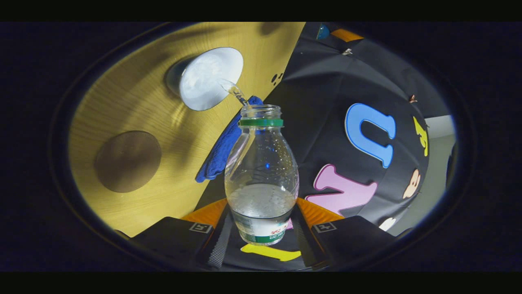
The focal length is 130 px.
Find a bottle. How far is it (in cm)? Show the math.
Position in the image: (262, 174)
Edge pixels: (224, 174), (298, 174)
Apparent span = 298 - 224 = 74 px
Real span: about 6.0 cm
Distance from the camera = focal length * real span / apparent span = 130 * 6.0 / 74 = 10.5 cm
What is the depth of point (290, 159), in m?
0.10
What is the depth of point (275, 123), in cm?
9.5
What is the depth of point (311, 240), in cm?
6.9
